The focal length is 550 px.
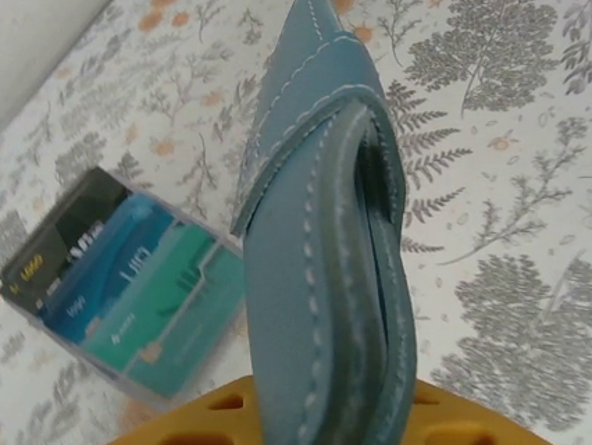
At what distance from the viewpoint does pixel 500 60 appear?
382 millimetres

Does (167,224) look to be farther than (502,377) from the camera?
Yes

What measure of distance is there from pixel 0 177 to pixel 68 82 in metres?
0.117

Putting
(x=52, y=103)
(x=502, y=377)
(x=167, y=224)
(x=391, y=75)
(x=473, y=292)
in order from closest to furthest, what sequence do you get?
(x=502, y=377) < (x=473, y=292) < (x=167, y=224) < (x=391, y=75) < (x=52, y=103)

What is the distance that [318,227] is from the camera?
0.061 m

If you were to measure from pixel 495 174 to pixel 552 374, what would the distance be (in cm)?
12.5

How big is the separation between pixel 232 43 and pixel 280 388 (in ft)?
1.555

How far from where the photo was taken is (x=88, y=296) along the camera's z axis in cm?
32.8

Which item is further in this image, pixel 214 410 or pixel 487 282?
pixel 487 282

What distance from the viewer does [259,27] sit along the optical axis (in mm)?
495

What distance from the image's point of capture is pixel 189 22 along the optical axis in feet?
1.760

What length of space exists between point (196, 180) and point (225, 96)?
0.085 metres

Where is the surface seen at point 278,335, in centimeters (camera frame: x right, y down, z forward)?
(-0.2, 1.3, 6.5)

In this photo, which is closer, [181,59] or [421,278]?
[421,278]

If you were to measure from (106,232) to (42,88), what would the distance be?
0.307 metres

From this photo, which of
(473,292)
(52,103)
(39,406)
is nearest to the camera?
(473,292)

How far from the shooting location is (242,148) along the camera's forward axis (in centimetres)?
42.5

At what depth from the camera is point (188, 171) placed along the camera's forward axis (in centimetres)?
43.2

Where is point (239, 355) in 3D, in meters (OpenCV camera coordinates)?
(-0.034, 0.081, 0.337)

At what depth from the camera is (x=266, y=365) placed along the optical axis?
68 mm

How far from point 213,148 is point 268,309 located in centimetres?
37.9

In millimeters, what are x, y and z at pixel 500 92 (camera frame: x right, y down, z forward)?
(141, -89, 368)

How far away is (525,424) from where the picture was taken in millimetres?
266
